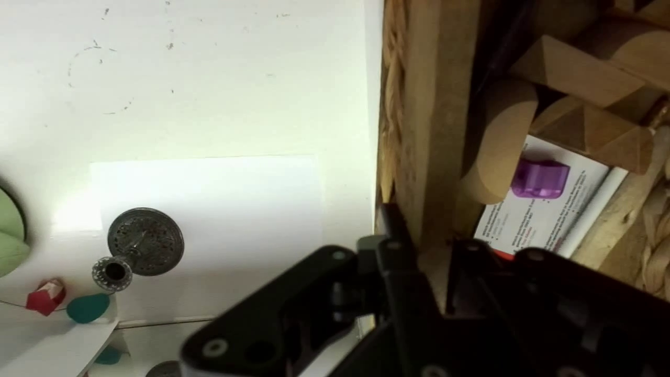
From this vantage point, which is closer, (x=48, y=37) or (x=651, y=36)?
(x=651, y=36)

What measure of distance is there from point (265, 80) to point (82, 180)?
10.16 inches

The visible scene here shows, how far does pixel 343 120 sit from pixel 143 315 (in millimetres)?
381

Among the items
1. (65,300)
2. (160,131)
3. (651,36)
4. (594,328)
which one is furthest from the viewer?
(65,300)

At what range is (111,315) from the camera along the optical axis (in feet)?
1.70

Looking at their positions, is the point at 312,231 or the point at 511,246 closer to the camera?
the point at 511,246

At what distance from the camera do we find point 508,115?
7.83 inches

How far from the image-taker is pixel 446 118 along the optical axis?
116mm

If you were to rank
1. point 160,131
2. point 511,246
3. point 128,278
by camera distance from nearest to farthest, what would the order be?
1. point 511,246
2. point 128,278
3. point 160,131

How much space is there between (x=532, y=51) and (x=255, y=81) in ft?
1.09

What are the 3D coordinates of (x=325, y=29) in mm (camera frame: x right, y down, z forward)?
(-14, -188, 448)

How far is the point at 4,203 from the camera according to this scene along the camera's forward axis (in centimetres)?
45.2

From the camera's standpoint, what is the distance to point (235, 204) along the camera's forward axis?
19.62 inches

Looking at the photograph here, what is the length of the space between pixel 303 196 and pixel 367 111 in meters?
0.14

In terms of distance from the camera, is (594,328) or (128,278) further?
(128,278)

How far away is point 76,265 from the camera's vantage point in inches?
19.75

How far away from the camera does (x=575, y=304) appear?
106 millimetres

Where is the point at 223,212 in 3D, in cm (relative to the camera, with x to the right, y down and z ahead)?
(-15.0, 3.0, 50.0)

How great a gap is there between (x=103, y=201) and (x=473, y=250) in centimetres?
49.3

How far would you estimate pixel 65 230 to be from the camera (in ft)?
1.60

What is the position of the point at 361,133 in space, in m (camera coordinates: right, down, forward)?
(0.029, -0.072, 0.484)

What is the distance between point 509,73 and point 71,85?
1.533 feet

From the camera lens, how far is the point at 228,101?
1.517 feet
